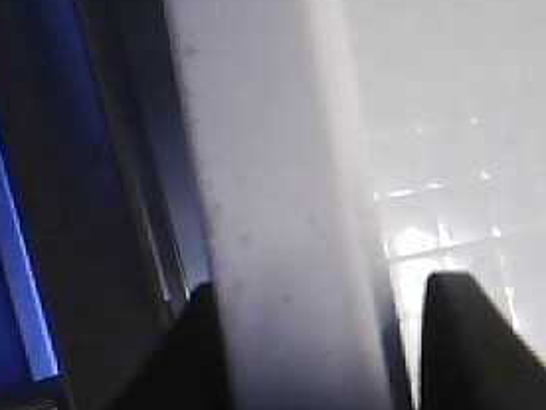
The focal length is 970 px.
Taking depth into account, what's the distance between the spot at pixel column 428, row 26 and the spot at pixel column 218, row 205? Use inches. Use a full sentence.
A straight line from the spot at pixel column 428, row 26 to the spot at pixel column 218, row 205 would be 9.3 in long.
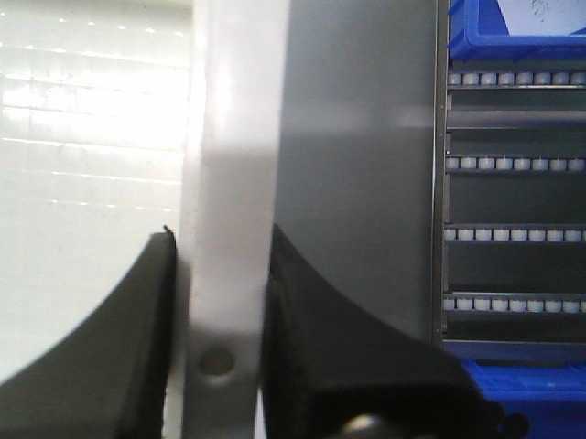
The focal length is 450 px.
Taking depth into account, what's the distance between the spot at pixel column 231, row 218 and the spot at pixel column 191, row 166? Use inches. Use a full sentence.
A straight line from the spot at pixel column 231, row 218 to the spot at pixel column 191, row 166 would be 0.5 in long.
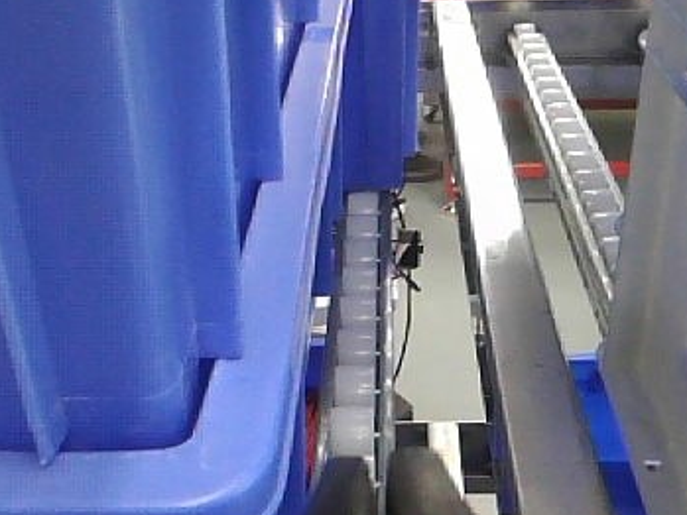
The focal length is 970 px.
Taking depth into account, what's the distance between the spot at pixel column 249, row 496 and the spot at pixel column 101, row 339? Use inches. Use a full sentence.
A straight line from the spot at pixel column 249, row 496 to the spot at pixel column 101, row 339 would be 1.5 in long.
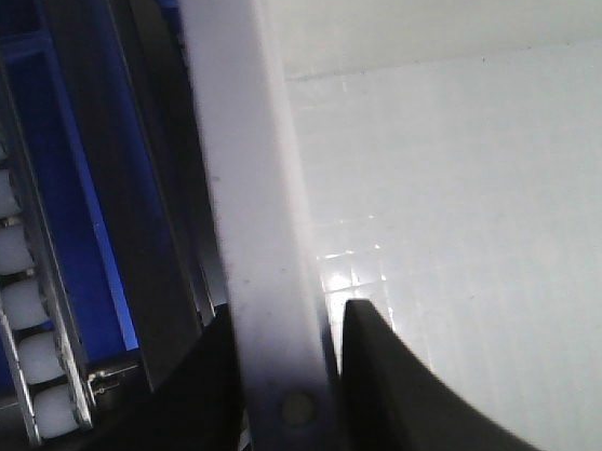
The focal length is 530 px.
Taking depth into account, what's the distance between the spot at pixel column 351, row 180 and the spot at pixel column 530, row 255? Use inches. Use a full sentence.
A straight line from the spot at pixel column 351, row 180 to the spot at pixel column 530, row 255 would be 4.6 in long.
